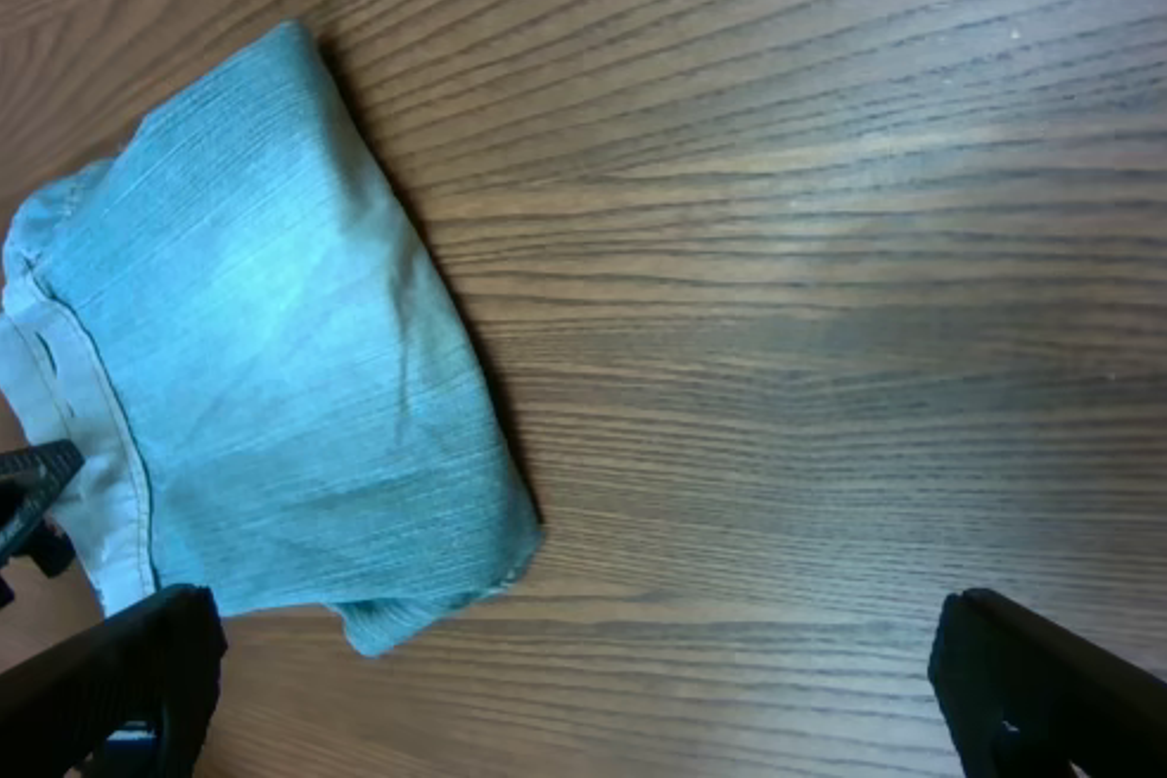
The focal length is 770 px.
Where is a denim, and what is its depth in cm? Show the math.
Position in the image: (221, 340)
Endpoints: (120, 155), (381, 651)
Span in the image = √((381 - 120)² + (651 - 155)²) = 560 px
True span ≈ 23.8 cm
Depth = focal length · true span / span in the image = 770 · 23.8 / 560 = 32.7 cm
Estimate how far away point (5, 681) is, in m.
0.066
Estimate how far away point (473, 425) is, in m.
0.304
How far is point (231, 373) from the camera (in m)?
0.360
